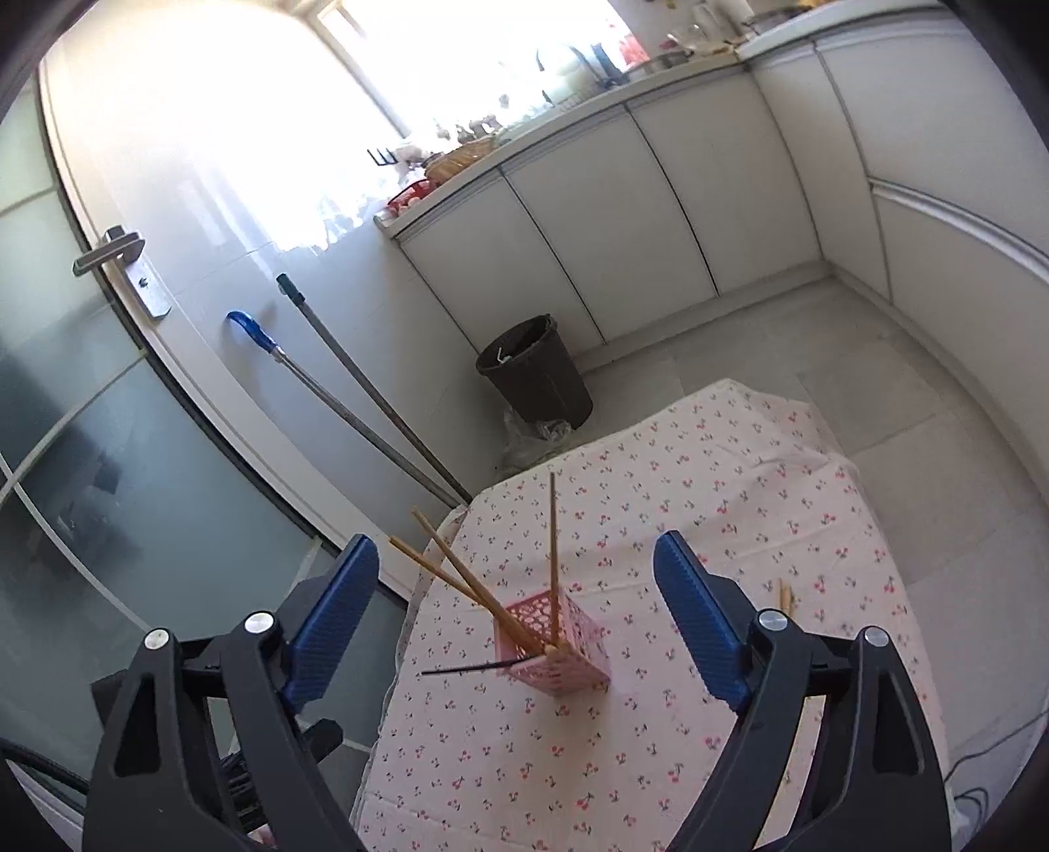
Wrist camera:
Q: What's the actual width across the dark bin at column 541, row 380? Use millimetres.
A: 217
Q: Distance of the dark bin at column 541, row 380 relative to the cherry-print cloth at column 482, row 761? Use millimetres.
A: 901
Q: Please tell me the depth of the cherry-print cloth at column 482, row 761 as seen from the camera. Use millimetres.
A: 329
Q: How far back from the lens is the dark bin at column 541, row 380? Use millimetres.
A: 1074
